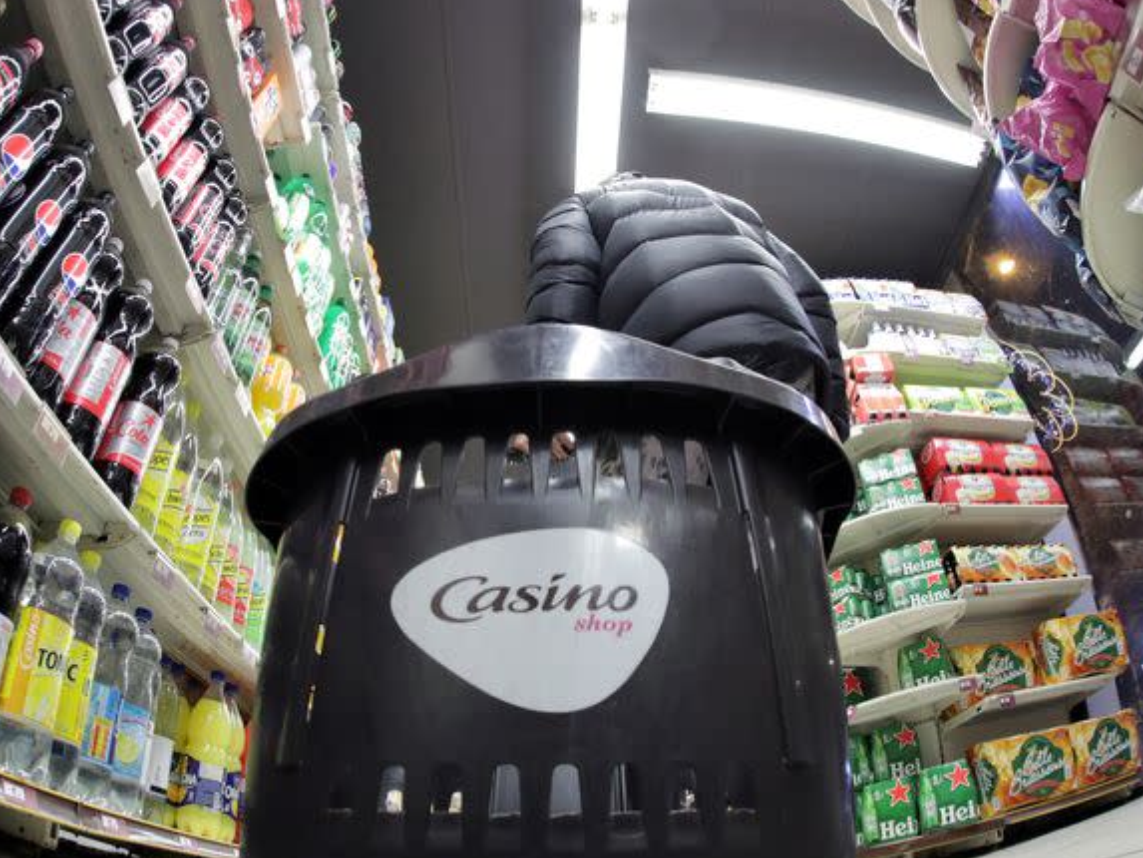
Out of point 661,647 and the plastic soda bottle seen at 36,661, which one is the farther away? The plastic soda bottle seen at 36,661.
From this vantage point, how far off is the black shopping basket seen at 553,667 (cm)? 60.7 centimetres.
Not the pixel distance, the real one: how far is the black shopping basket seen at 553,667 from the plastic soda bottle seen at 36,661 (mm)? 868 millimetres.
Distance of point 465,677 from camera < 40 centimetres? Nope.
